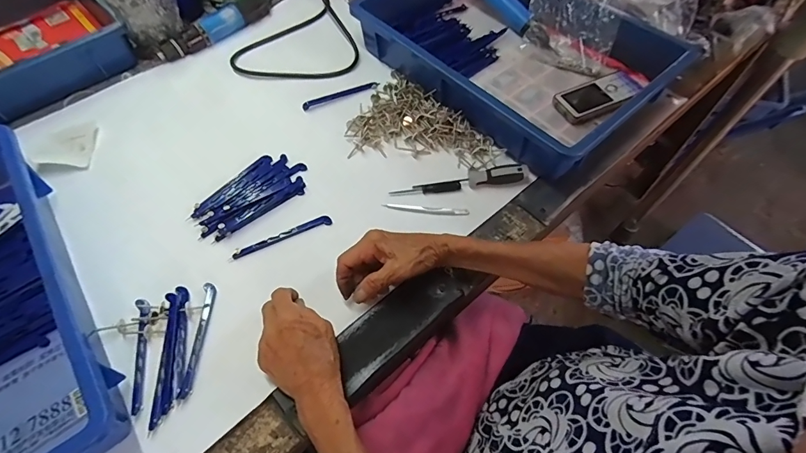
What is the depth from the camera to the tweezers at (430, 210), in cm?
51.4
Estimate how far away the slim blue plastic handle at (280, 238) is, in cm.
49.4
